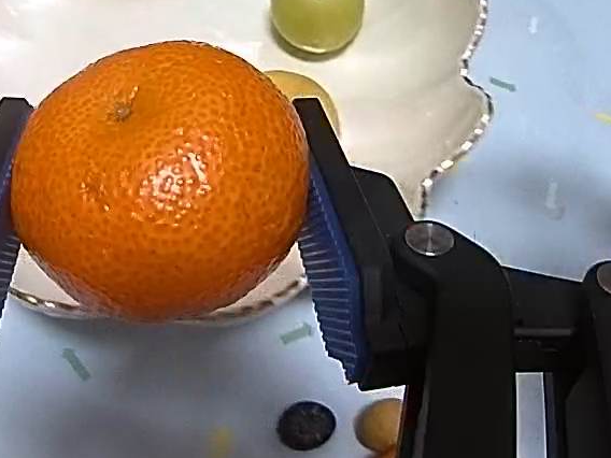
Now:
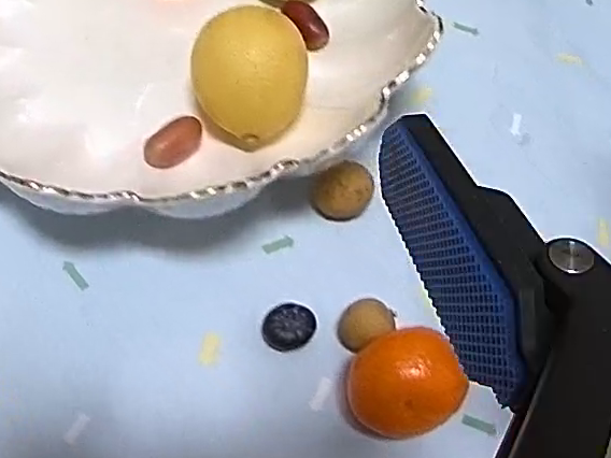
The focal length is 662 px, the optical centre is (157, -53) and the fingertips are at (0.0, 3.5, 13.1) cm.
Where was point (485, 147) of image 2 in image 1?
[518, 221]
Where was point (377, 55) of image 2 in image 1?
[412, 124]
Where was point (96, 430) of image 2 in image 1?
out of view
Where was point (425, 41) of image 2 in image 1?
[473, 123]
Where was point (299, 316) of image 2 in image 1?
[318, 417]
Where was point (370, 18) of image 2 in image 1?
[405, 78]
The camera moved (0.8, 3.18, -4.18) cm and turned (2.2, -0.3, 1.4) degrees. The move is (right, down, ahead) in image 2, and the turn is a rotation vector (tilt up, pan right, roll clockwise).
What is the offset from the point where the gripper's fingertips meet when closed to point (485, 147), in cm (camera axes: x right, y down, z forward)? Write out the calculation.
Match in image 1: (518, 221)
Lens distortion: too large to triangulate
Estimated depth ≈ 28.9 cm
Right of the camera ≈ 16.3 cm
Down from the camera ≈ 10.0 cm
Offset = (right, down, depth) − fingertips = (16.3, 10.0, 28.9) − (0.0, 3.5, 13.1) = (16.3, 6.5, 15.8) cm
Between the fingers? no
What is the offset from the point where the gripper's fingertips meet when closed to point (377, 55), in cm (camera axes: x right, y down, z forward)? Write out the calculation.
Match in image 1: (412, 124)
Lens distortion: too large to triangulate
Estimated depth ≈ 30.7 cm
Right of the camera ≈ 10.7 cm
Down from the camera ≈ 5.3 cm
Offset = (right, down, depth) − fingertips = (10.7, 5.3, 30.7) − (0.0, 3.5, 13.1) = (10.7, 1.8, 17.6) cm
Between the fingers? no
